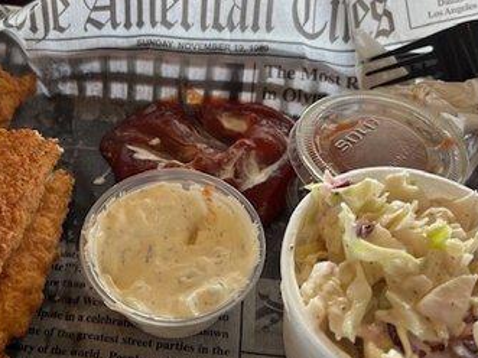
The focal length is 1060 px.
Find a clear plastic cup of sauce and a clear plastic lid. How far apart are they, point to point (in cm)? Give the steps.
Clear plastic cup of sauce: at (172, 250), depth ~ 40.8 cm
Clear plastic lid: at (374, 137), depth ~ 43.8 cm
Difference across the image ~ 9.5 cm
Depth difference = 43.8 - 40.8 = 3.0 cm
Total distance = sqrt(difference across the image**2 + depth difference**2) = sqrt(9.5**2 + 3.0**2) = 10.0 cm
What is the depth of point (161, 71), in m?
0.480
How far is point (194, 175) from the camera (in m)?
0.431
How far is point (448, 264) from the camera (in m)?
0.363
